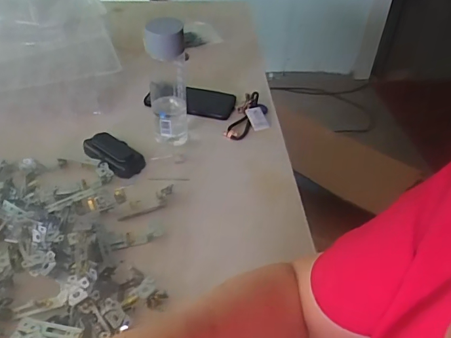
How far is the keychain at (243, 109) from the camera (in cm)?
74.2
